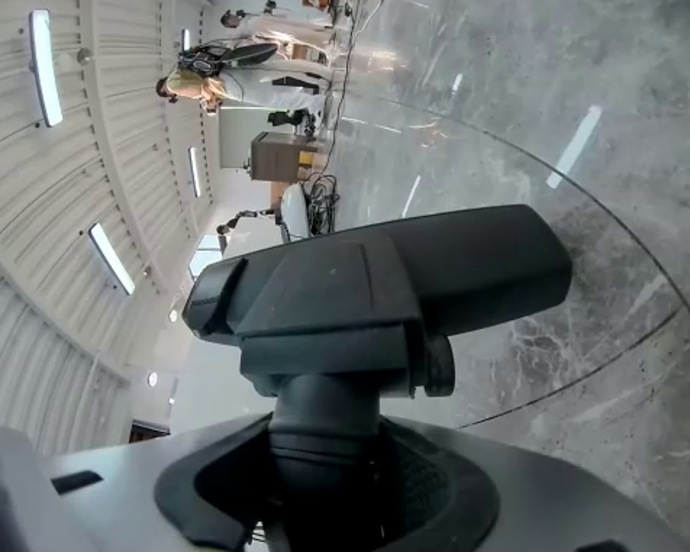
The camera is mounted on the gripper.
How far apart are point x=286, y=165 and point x=518, y=365 in real space, point to point? Write numbers in words.
Answer: two hundred seventy-nine centimetres
Looking at this photo, what's the depth of point x=186, y=126? Write numbers in words.
Answer: three hundred sixty-eight centimetres
how far is it point x=279, y=358 to point x=313, y=186
Write numbers in words.
Answer: one hundred eight centimetres
Give me the depth of point x=279, y=358. Write numbers in words.
Answer: seven centimetres
What's the range from the camera to point x=302, y=189? Write numbers in words.
Answer: one hundred five centimetres
Along the viewing direction, how far away is point x=313, y=186? Write numbers in words.
Answer: one hundred four centimetres
